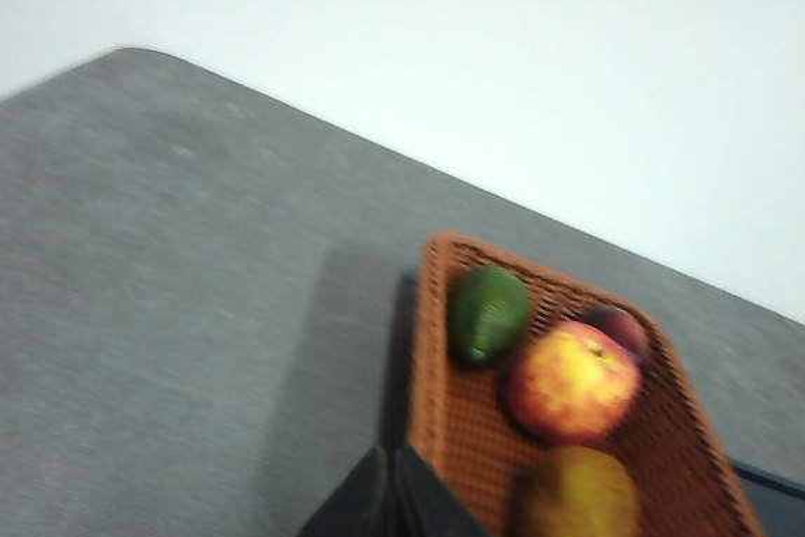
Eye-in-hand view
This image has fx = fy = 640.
**Question:** Quick one: fingertip distance to the basket at pixel 665,463?
a: 66.3cm b: 15.5cm c: 32.1cm d: 7.5cm
**Answer:** c: 32.1cm

